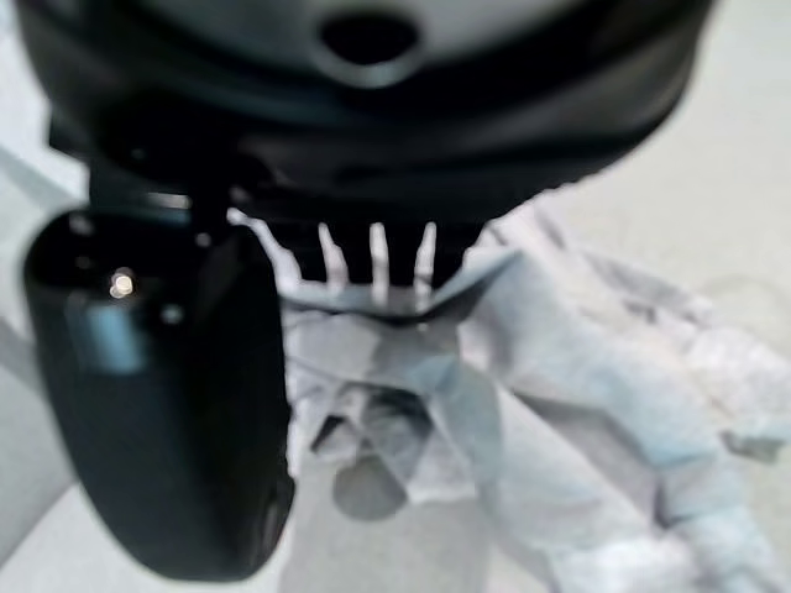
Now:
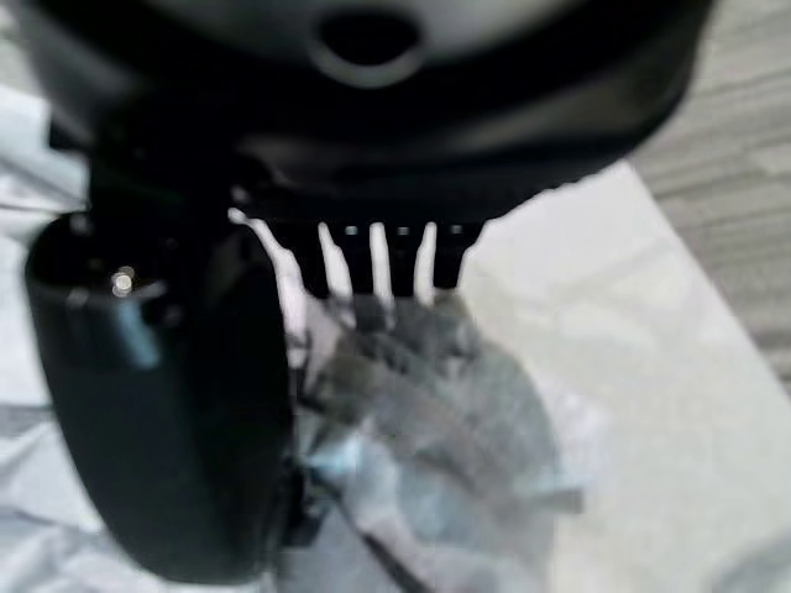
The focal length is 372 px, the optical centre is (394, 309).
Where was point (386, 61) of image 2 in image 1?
on the gripper
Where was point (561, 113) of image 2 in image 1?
on the gripper
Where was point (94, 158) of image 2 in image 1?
on the gripper
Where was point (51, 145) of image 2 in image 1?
on the gripper
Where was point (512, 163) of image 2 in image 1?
on the gripper
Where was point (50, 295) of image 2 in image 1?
on the gripper
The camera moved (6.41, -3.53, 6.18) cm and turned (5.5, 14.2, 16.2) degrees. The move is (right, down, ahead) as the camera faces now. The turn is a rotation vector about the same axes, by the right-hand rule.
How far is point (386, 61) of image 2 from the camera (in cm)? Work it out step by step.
Match in image 1: it moves with the camera, so can't triangulate
Depth by eye ≈ 4.3 cm
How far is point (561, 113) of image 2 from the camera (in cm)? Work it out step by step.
Match in image 1: it moves with the camera, so can't triangulate
Depth by eye ≈ 4.8 cm
